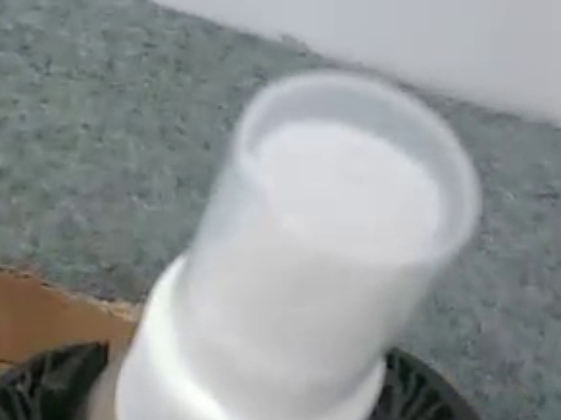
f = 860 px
Input: Looking at this photo, what's the depth of point (458, 91), in cm?
Output: 50.8
Input: Please verify whether the lens is less than 60 centimetres from point (22, 163). Write 1 for yes and 0 for no.
Output: 1
Input: I'd like the distance from the camera to point (296, 25). Give it in cm.
Output: 49.6
Input: Between point (16, 77) and point (554, 359), what's the distance, in cm?
Output: 29.7
Input: Checking: how far is point (16, 77) from my camera right now, in cm?
Output: 43.9
Input: Let me know the depth of point (33, 227). Give it in cm.
Output: 39.1
Input: Distance of point (218, 117) from the lens, in cm?
Output: 44.9
